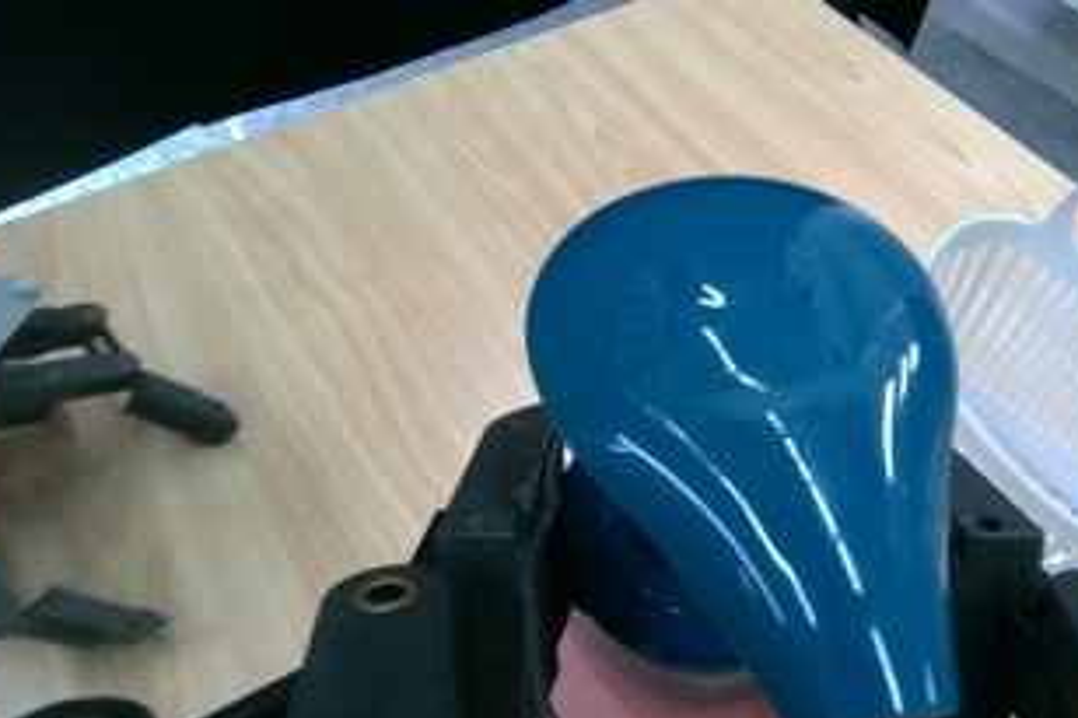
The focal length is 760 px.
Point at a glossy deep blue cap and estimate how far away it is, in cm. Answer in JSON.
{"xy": [743, 359], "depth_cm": 6.4}
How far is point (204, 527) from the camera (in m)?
0.31
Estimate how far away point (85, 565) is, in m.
0.30
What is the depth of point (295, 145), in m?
0.43
